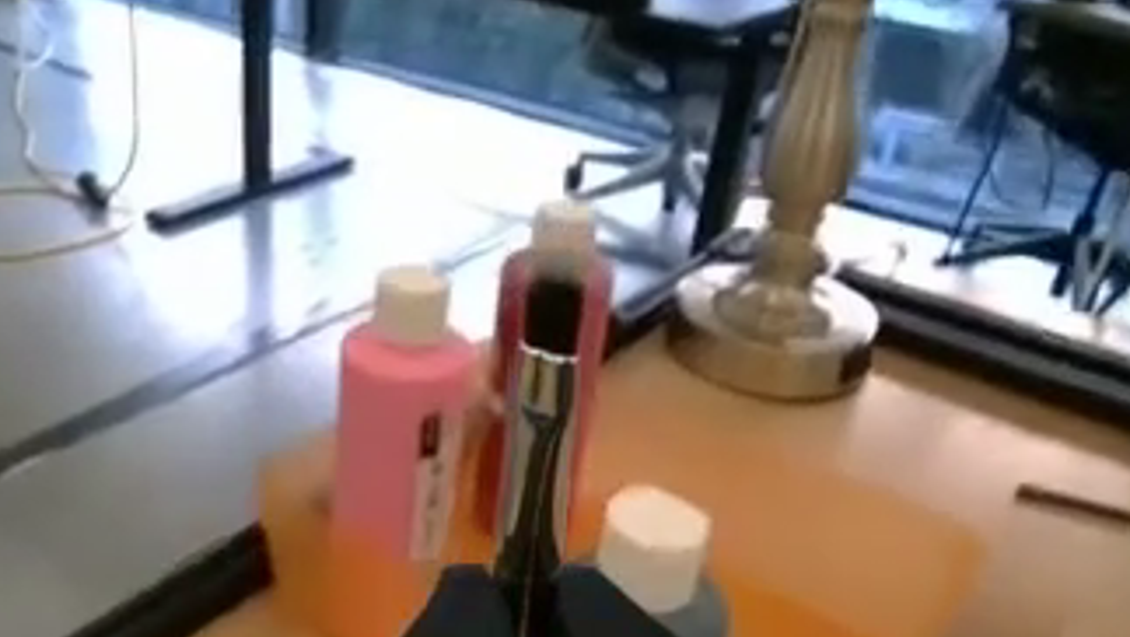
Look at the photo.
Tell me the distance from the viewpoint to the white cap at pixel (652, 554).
28.7cm

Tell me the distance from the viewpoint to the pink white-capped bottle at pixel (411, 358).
40.7cm

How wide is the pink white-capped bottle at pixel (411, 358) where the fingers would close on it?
4.6cm

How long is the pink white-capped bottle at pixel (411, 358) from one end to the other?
11.4cm

